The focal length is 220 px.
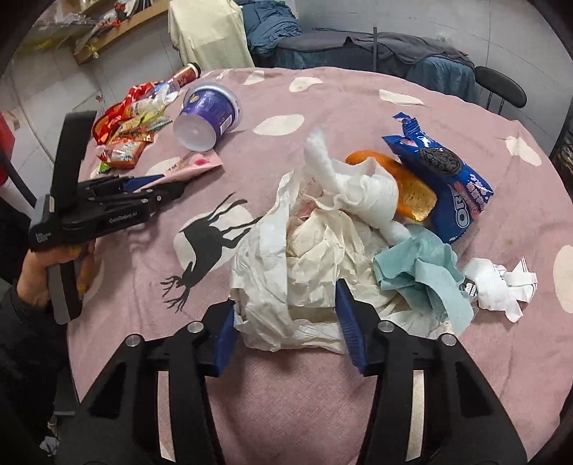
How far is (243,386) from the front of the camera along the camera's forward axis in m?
0.094

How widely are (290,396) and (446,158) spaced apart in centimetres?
17.9

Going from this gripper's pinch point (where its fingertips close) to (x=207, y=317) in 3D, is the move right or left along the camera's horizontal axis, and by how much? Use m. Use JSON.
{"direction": "left", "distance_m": 0.037}

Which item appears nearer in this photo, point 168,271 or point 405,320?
point 405,320

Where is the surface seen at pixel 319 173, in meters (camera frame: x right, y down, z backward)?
(0.016, -0.032, -0.120)

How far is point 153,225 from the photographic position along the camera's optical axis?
0.615ft

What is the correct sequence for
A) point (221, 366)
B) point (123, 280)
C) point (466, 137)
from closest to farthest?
1. point (221, 366)
2. point (123, 280)
3. point (466, 137)

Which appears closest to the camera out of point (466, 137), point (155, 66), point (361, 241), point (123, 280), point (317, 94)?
point (361, 241)

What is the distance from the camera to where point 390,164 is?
0.503ft

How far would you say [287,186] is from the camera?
0.123 m

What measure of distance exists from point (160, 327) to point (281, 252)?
4.03 inches

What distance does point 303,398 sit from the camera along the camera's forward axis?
3.49 inches

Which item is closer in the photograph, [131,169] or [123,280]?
[123,280]

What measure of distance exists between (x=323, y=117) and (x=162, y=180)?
210 mm

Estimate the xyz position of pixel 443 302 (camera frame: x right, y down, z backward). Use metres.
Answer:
(0.073, 0.034, -0.083)

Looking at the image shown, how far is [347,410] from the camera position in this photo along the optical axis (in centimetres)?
8.4

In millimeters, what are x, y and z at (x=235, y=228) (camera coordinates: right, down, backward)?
(-41, -2, -160)

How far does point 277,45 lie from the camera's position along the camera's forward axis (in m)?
1.194

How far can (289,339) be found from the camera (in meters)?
0.096

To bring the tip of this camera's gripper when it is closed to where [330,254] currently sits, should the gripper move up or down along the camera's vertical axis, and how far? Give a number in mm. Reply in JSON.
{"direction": "up", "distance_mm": 24}

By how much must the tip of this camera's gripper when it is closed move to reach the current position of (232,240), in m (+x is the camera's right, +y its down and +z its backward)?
(-0.041, -0.030, -0.020)

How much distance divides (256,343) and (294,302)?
0.096 feet

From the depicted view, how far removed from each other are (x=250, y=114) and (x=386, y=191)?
0.953ft

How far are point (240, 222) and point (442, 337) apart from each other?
0.150 metres

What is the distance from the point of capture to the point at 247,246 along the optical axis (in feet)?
0.355

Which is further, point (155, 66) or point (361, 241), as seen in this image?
point (155, 66)

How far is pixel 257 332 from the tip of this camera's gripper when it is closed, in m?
0.040
